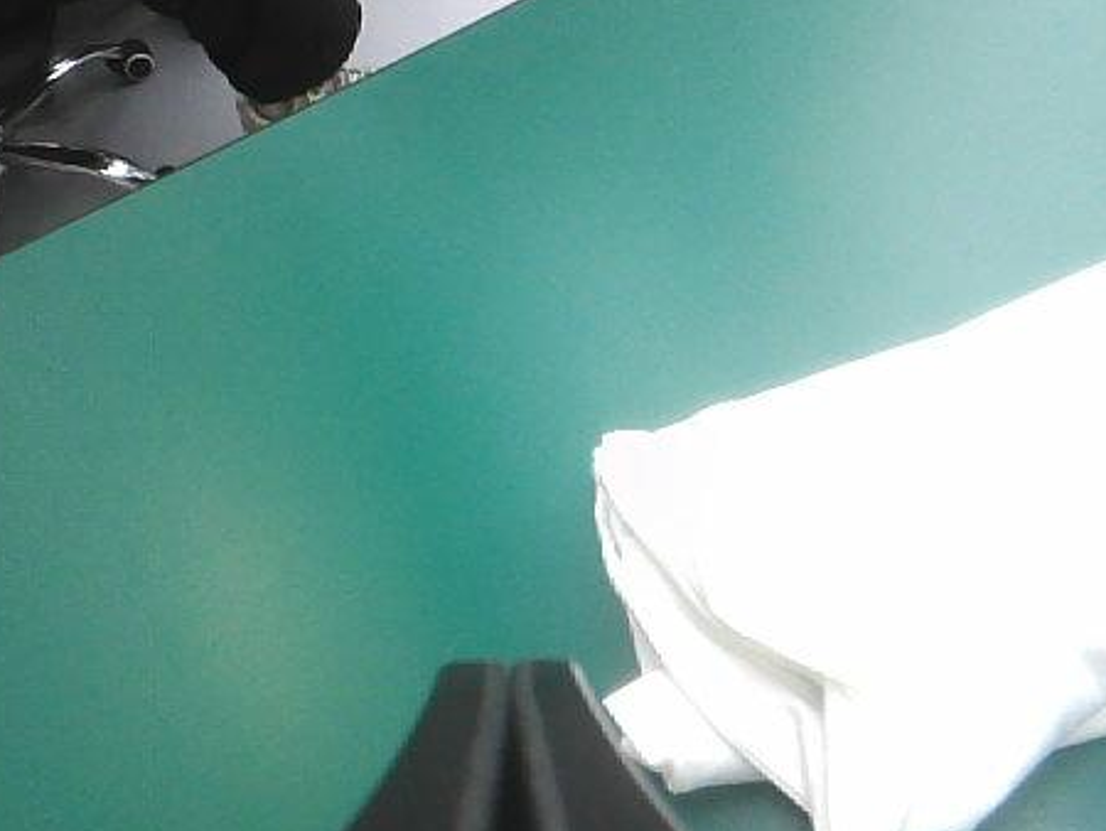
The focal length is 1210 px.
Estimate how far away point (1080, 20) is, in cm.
53.4
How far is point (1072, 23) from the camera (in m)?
0.535
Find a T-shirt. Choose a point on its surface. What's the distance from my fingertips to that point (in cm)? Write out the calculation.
Where the fingertips would meet: at (522, 748), depth ≈ 12.0 cm
T-shirt: at (935, 591), depth ≈ 44.4 cm
Forward = object depth - fingertip depth = 44.4 - 12.0 = 32.4 cm
Right of the fingertips ≈ 15.4 cm
Down from the fingertips ≈ 2.8 cm
Straight-line distance = √(forward² + right² + down²) = √(32.4² + 15.4² + 2.8²) = 36.0 cm
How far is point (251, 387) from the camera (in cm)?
58.6
